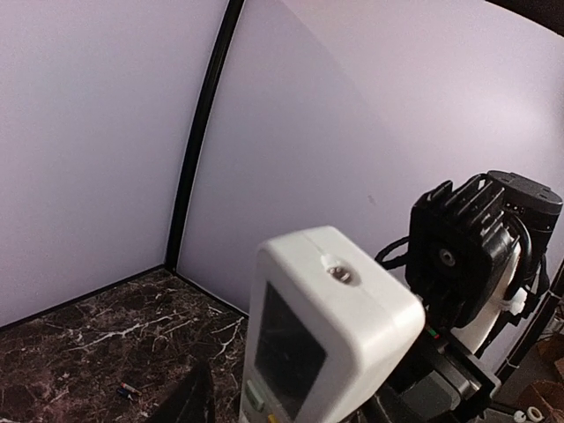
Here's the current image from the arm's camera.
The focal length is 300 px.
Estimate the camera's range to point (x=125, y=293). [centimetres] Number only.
69.3
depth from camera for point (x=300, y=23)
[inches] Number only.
25.9
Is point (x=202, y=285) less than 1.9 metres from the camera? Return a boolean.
True
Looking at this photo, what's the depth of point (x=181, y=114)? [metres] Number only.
0.756
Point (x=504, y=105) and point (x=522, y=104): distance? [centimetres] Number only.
4.6
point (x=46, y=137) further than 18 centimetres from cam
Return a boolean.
True
